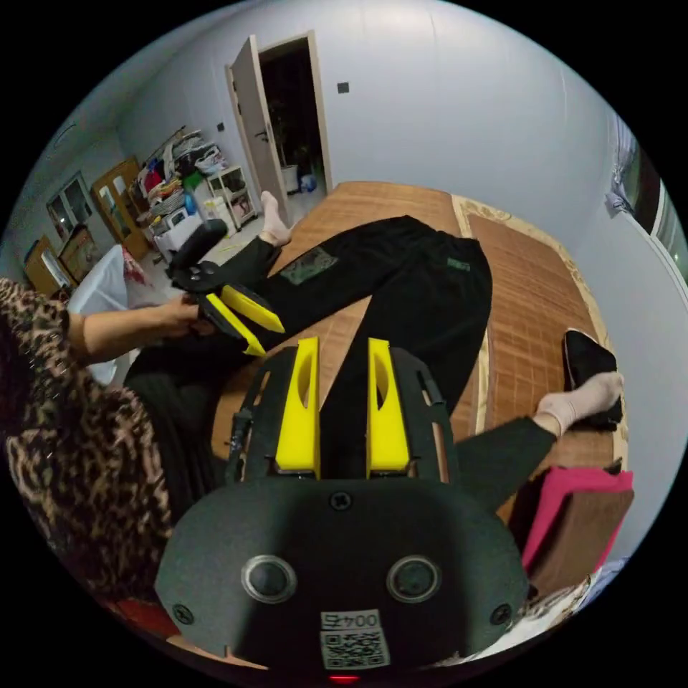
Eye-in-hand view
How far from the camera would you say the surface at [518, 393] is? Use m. 0.393 meters.
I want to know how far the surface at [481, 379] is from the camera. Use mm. 425 millimeters.
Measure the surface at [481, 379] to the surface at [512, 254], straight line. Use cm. 73.0 centimeters.
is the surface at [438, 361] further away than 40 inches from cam Nope.
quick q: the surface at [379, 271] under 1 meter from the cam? Yep.
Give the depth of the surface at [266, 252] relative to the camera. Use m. 0.682 meters.
